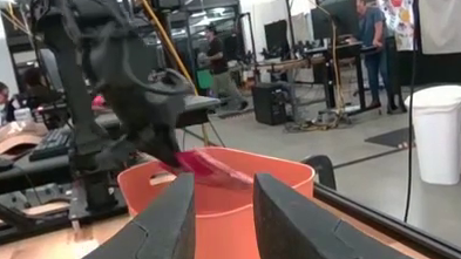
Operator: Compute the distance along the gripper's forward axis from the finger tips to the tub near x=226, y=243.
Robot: Roughly 23.4 cm.
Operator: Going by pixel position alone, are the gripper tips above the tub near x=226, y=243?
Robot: Yes.
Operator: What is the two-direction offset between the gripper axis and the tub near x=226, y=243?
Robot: Right: 2.5 cm / down: 20.5 cm.
